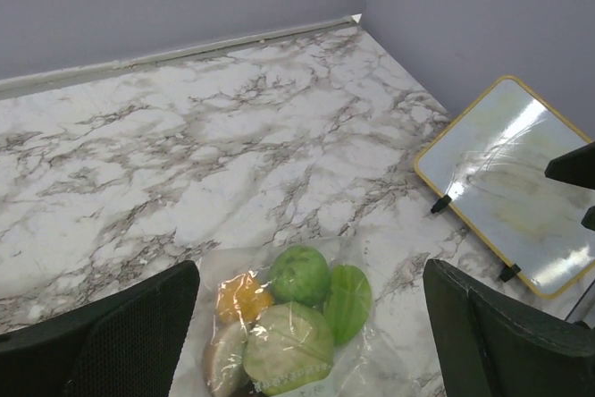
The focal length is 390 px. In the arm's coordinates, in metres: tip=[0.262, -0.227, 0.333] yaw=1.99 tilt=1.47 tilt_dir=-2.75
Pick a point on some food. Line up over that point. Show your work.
Food: at (348, 303)
Going straight down, the gripper lands at: (234, 395)
Error right in the picture ≈ 0.116 m
Error up in the picture ≈ 0.101 m
Picture right, in the arm's axes = (cos(yaw), sin(yaw)) = (cos(1.99), sin(1.99)) = (-0.407, 0.913)
Picture up, in the arm's axes = (-sin(yaw), cos(yaw)) = (-0.913, -0.407)
Move = error right · picture right + error up · picture up = 0.116 · (-0.407, 0.913) + 0.101 · (-0.913, -0.407) = (-0.139, 0.065) m
Target = tip + move = (0.262, -0.227) + (-0.139, 0.065) = (0.123, -0.162) m
Length of the move = √((-0.139)² + 0.065²) = 0.153 m
Already lined up (within 0.02 m)? 0.153 ≥ 0.02, so no
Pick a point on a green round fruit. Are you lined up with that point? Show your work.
Green round fruit: at (298, 274)
Going straight down, the gripper lands at: (234, 395)
Error right in the picture ≈ 0.053 m
Error up in the picture ≈ 0.123 m
Picture right, in the arm's axes = (cos(yaw), sin(yaw)) = (cos(1.99), sin(1.99)) = (-0.407, 0.913)
Picture up, in the arm's axes = (-sin(yaw), cos(yaw)) = (-0.913, -0.407)
Move = error right · picture right + error up · picture up = 0.053 · (-0.407, 0.913) + 0.123 · (-0.913, -0.407) = (-0.134, -0.002) m
Target = tip + move = (0.262, -0.227) + (-0.134, -0.002) = (0.128, -0.229) m
Length of the move = √((-0.134)² + (-0.002)²) = 0.134 m
Lined up (within 0.02 m)? 0.134 ≥ 0.02, so no
